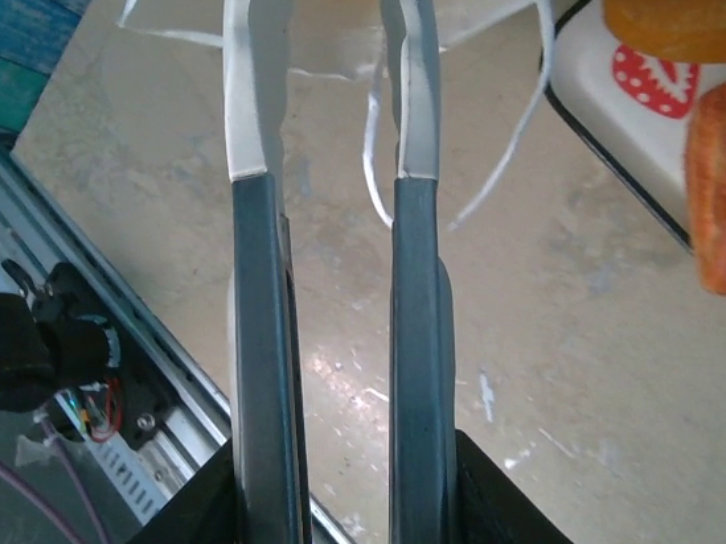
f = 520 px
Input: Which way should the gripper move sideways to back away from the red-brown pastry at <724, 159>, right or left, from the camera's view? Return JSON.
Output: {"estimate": "left"}
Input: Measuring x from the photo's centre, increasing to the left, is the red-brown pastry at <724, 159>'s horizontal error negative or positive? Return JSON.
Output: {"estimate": "negative"}
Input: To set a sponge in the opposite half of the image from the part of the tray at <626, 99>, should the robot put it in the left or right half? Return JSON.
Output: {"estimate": "left"}
